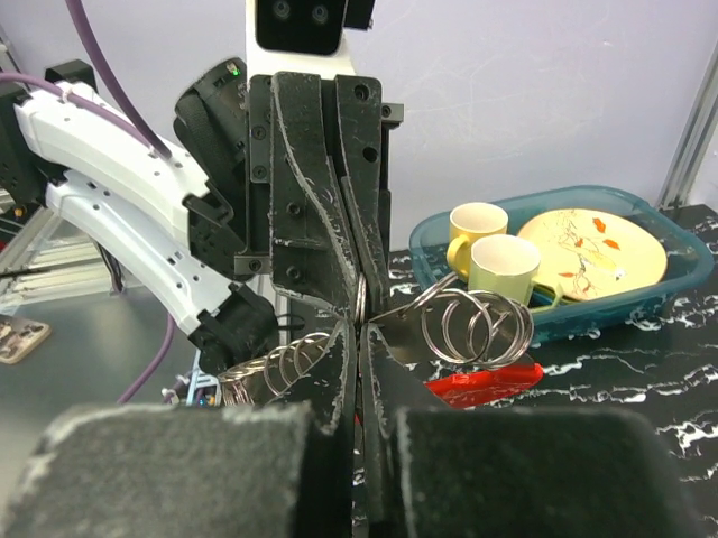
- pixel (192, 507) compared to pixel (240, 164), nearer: pixel (192, 507)
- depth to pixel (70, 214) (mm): 429
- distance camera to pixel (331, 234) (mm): 163
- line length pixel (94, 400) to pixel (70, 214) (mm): 271
